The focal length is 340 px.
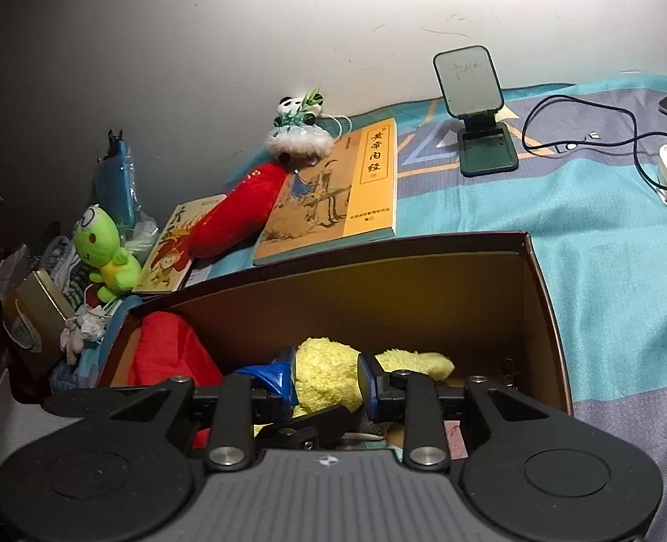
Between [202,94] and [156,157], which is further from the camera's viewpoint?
[156,157]

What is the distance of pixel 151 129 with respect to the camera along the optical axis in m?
0.594

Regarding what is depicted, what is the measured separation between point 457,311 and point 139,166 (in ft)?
2.467

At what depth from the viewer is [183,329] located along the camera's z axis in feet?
0.872

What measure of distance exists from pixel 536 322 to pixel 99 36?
2.559ft

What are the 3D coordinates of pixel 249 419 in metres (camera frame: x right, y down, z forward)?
(-0.019, 0.033, 0.071)

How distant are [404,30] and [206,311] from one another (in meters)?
0.436

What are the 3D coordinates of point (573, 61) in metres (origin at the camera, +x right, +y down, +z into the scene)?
(0.347, -0.301, 0.332)

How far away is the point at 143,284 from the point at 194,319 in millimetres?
348

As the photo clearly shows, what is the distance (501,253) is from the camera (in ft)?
0.530

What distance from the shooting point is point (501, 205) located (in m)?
0.304

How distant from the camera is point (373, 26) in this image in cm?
39.0

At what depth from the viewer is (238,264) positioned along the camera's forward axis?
471 millimetres

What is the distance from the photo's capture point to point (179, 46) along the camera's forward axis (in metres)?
0.448

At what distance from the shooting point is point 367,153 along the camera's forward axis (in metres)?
0.461

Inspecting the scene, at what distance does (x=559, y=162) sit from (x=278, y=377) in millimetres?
364

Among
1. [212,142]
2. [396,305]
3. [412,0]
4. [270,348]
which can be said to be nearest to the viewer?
[396,305]

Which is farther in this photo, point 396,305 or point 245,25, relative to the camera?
point 245,25

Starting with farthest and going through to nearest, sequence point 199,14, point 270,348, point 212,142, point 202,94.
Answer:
point 212,142 > point 202,94 > point 199,14 > point 270,348

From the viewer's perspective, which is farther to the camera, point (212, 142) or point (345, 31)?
point (212, 142)

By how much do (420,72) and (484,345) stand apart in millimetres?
401

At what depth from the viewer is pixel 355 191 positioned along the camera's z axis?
1.353 ft

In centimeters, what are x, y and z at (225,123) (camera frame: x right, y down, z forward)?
(-19.7, -26.8, 56.4)
